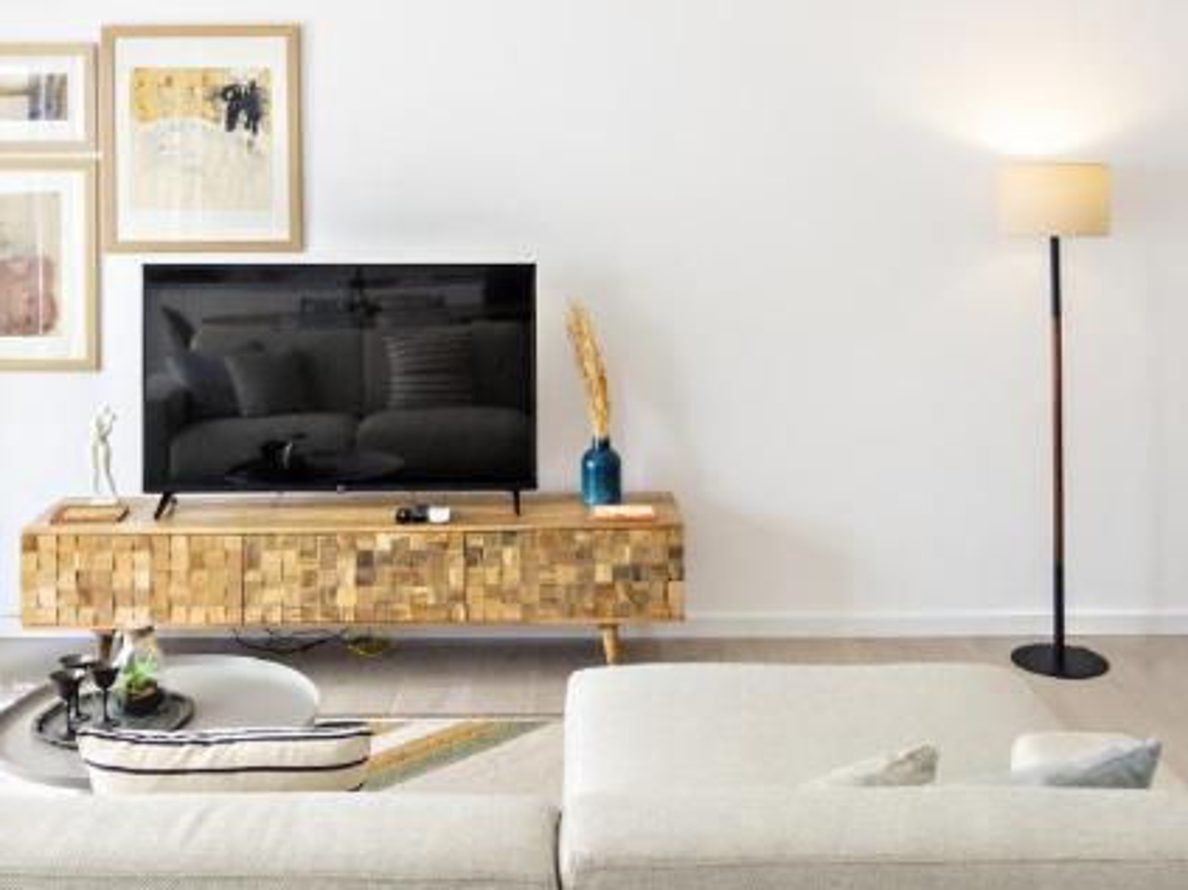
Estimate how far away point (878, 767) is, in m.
2.199
